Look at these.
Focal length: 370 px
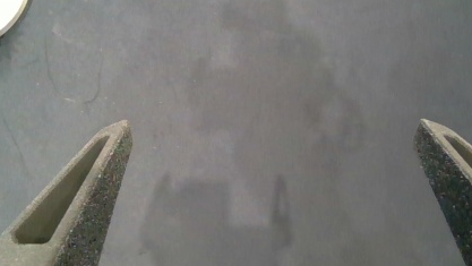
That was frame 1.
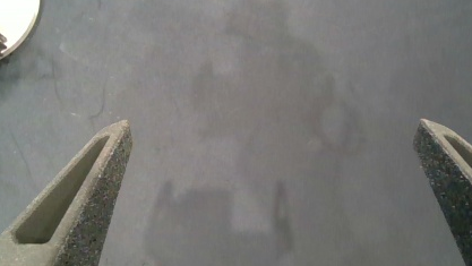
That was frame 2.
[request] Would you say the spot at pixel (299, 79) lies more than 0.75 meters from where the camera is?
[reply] no
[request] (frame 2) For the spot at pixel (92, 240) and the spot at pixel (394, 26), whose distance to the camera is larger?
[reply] the spot at pixel (394, 26)
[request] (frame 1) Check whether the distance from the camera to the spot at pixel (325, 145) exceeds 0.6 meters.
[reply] no
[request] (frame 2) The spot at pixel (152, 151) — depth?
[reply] 0.339 meters
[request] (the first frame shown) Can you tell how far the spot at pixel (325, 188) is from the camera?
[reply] 0.343 meters
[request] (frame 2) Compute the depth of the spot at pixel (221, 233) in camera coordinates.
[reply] 0.336 meters
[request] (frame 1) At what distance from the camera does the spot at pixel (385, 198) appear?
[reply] 0.349 meters
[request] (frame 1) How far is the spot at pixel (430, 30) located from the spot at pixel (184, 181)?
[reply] 0.288 meters
